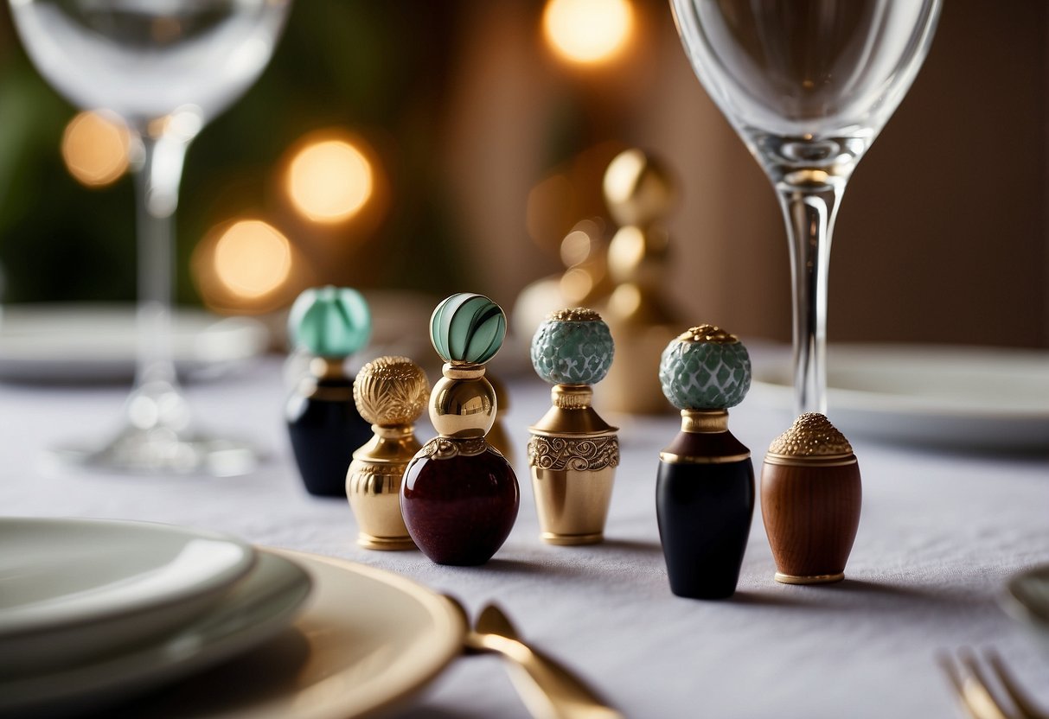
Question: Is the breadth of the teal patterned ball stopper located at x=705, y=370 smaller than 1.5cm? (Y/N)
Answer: N

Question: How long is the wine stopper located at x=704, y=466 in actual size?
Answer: The longest visible dimension of the wine stopper located at x=704, y=466 is 8.1cm.

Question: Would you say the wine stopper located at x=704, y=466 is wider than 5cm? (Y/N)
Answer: N

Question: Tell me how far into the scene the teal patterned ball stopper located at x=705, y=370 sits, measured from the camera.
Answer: The distance between the lens and the teal patterned ball stopper located at x=705, y=370 is 52.7cm.

